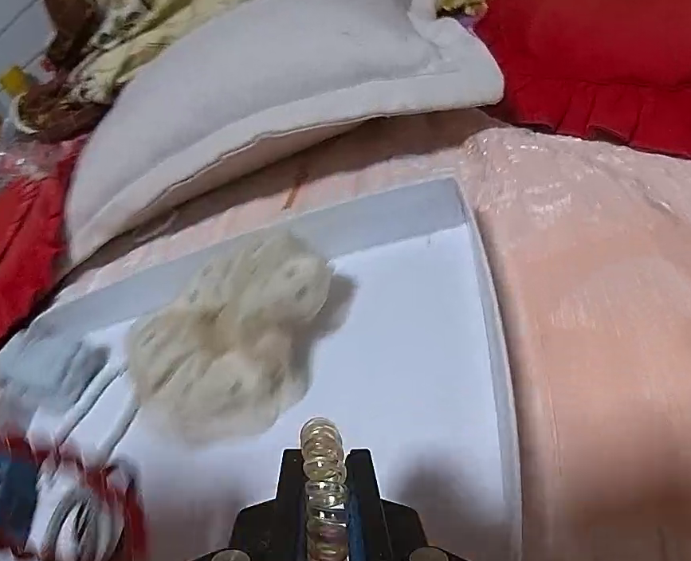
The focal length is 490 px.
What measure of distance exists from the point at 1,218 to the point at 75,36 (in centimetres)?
60.0

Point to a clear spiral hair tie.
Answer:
[324,508]

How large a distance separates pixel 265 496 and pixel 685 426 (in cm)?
17.4

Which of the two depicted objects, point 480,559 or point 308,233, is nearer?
point 480,559

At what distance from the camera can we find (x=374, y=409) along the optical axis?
20.5cm

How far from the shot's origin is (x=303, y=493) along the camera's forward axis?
94mm

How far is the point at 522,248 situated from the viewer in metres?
0.23

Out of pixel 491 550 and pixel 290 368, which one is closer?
pixel 491 550

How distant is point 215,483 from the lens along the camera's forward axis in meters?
0.21

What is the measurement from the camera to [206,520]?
196 mm

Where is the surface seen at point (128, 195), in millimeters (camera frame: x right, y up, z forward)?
(-170, 71, 361)

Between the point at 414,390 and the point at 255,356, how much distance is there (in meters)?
0.07

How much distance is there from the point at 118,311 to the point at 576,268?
11.69 inches

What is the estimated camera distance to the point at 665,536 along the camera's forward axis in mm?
122

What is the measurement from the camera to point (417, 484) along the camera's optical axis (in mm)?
175

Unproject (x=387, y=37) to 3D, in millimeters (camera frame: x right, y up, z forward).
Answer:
(29, 157, 289)

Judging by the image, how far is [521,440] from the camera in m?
0.17

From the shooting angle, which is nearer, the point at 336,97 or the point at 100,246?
the point at 336,97
